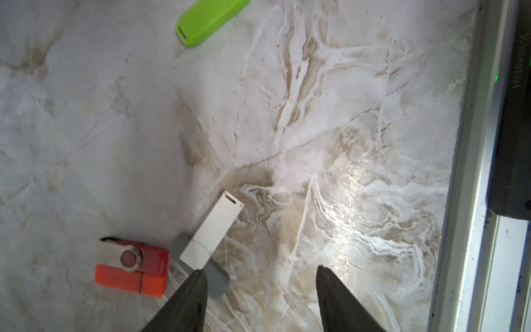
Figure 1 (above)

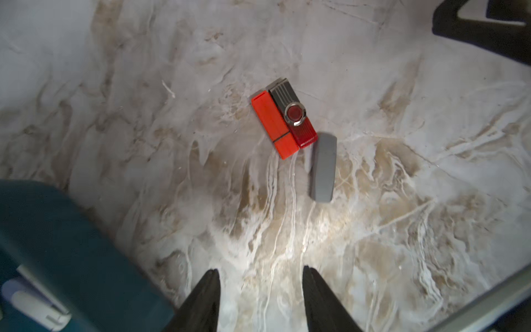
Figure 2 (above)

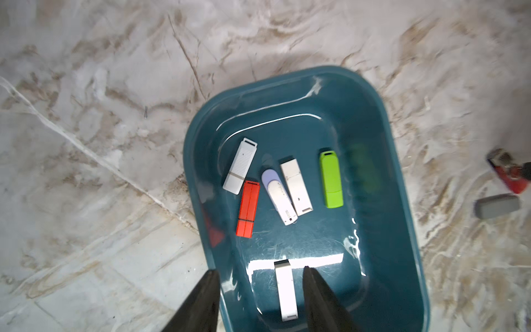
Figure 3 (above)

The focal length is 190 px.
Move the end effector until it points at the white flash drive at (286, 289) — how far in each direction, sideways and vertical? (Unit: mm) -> Shift it 25 mm right and 112 mm down.
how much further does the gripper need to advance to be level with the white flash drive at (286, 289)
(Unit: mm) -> Around 63 mm to go.
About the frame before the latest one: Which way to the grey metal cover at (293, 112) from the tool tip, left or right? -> Should be right.
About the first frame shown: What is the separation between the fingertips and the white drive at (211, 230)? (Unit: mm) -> The white drive at (211, 230) is 56 mm away.
